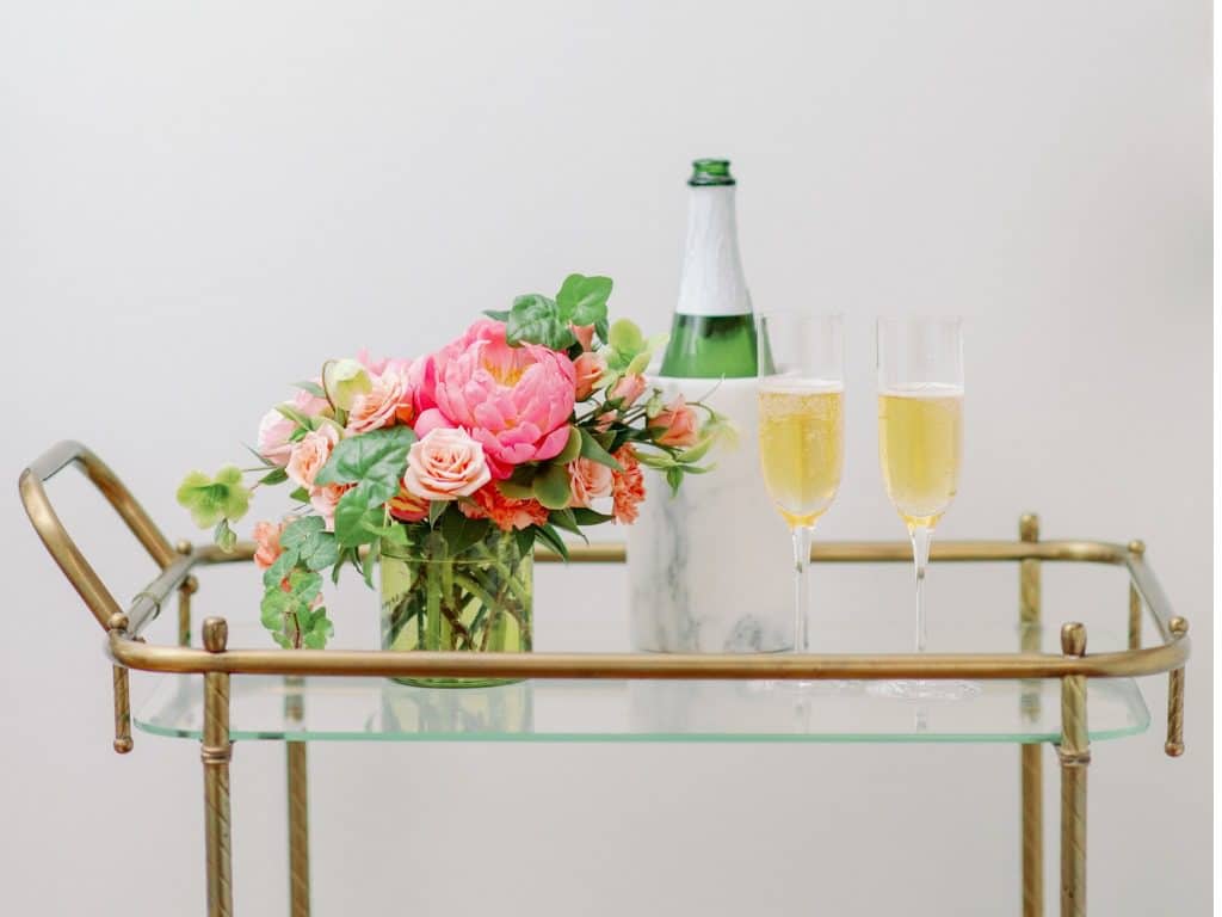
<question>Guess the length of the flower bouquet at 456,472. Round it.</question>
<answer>0.3 metres</answer>
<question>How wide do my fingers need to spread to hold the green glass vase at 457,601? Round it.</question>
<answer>0.1 metres</answer>
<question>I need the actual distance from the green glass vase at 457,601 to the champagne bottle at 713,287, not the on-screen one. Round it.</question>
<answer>0.3 metres</answer>
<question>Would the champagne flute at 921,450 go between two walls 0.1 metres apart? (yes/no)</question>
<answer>yes</answer>
